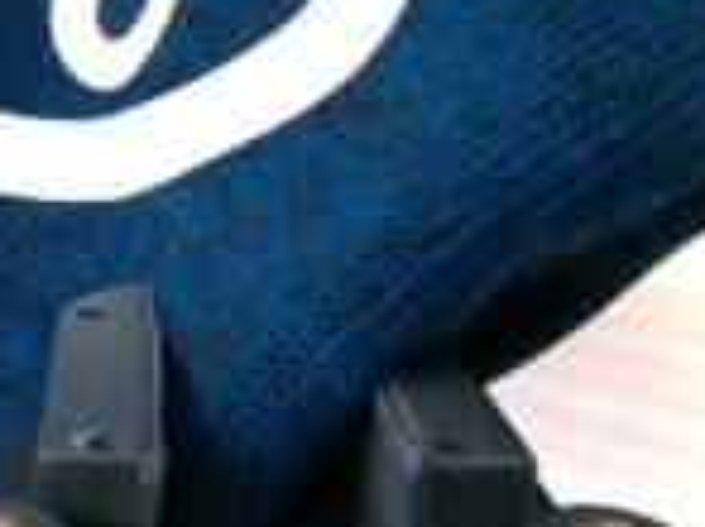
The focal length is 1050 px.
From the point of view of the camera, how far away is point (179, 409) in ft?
0.28

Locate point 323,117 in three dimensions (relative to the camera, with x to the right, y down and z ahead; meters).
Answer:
(-0.003, -0.012, 0.087)

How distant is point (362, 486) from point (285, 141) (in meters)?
0.03

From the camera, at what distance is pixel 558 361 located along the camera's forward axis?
23.2cm

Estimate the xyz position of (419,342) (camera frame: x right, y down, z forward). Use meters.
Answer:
(0.005, 0.006, 0.082)

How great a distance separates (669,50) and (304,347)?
0.112ft

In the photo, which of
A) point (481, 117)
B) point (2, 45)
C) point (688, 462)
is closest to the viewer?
point (481, 117)

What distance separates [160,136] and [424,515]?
0.135 ft

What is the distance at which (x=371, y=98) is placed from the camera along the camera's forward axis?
3.37 inches

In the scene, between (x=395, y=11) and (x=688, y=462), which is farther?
(x=688, y=462)

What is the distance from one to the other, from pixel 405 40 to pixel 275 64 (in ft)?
0.04

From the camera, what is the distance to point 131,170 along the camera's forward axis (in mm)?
94

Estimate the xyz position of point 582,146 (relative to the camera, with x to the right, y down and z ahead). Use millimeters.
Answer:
(16, -8, 80)

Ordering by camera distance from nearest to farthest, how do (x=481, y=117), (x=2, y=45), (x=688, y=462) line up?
(x=481, y=117) → (x=2, y=45) → (x=688, y=462)

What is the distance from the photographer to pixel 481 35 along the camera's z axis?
0.08 metres

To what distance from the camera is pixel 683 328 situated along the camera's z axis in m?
0.23

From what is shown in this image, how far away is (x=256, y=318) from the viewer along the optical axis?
0.08m

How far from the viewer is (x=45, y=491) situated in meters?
0.07

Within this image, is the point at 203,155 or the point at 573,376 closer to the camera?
the point at 203,155

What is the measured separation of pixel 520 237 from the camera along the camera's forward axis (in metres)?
0.08

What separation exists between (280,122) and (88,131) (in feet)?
0.07

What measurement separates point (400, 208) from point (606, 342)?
16.2 cm

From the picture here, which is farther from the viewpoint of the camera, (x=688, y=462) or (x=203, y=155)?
(x=688, y=462)
